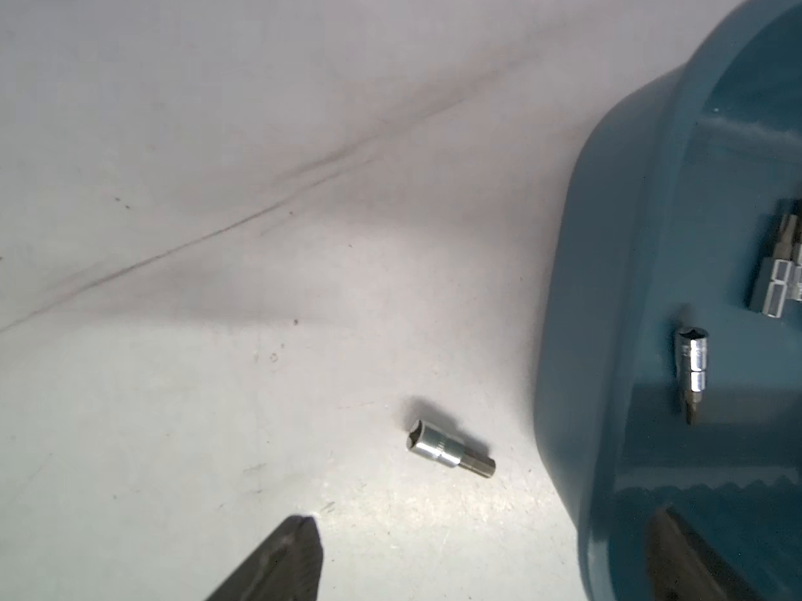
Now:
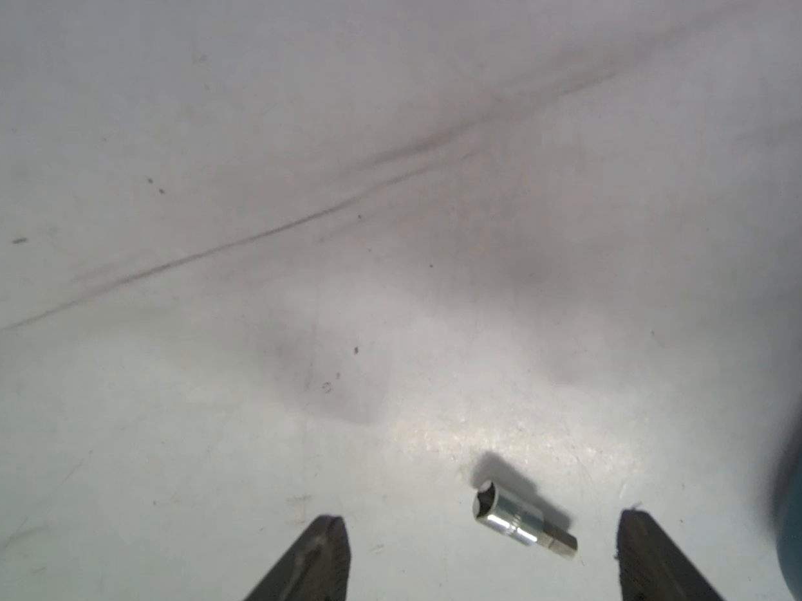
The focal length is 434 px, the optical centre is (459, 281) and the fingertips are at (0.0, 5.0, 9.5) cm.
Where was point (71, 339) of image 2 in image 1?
[39, 344]
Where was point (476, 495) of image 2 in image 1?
[408, 436]
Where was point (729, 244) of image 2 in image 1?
[558, 208]
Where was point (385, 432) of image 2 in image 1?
[327, 392]
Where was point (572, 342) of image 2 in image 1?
[464, 294]
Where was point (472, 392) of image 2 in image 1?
[394, 346]
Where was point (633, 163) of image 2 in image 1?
[484, 159]
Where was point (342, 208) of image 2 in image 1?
[276, 208]
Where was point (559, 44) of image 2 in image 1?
[421, 82]
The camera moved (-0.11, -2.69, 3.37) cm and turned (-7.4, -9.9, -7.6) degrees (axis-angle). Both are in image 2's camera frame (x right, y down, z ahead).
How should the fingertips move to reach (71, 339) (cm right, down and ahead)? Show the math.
In image 1: (39, 344)
Lens distortion: small
With the camera's turn undone = (39, 344) rotated by (7.4, 9.9, 7.6) degrees = (165, 239)
Parallax in y = 239 - 339 = -100 px
Pixels from centre = 239 - 281 = -42 px
Depth = (focal length * move down - pixels from centre * move ahead) / parallax = (434 * (-2.69) - (-42) * 3.37) / (-100) = (-1167.46 - (-141.54)) / (-100) = -1025.92 / (-100) = 10.3 cm
Right of the camera = (x - centre x) * depth / focal length = (71 - 459) * 10.3 / 434 = -9.2 cm
Down from the camera = (y - centre y) * depth / focal length = (339 - 281) * 10.3 / 434 = 1.4 cm
Offset = (right, down, depth) - fingertips = (-9.2, 1.4, 10.3) - (0.0, 5.0, 9.5) = (-9.2, -3.6, 0.8) cm
If I closed now, would that point be between the fingertips? no
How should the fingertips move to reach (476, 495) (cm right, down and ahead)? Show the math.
In image 1: (408, 436)
Lens distortion: small
With the camera's turn undone = (408, 436) rotated by (7.4, 9.9, 7.6) degrees = (468, 371)
Parallax in y = 371 - 495 = -124 px
Pixels from centre = 371 - 281 = 90 px
Depth = (focal length * move down - pixels from centre * move ahead) / parallax = (434 * (-2.69) - 90 * 3.37) / (-124) = (-1167.46 - 303.3) / (-124) = -1470.76 / (-124) = 11.9 cm
Right of the camera: about 0.4 cm
Down from the camera: about 5.5 cm
Offset = (right, down, depth) - fingertips = (0.4, 5.5, 11.9) - (0.0, 5.0, 9.5) = (0.4, 0.5, 2.4) cm
If I closed now, would that point be between the fingertips? no
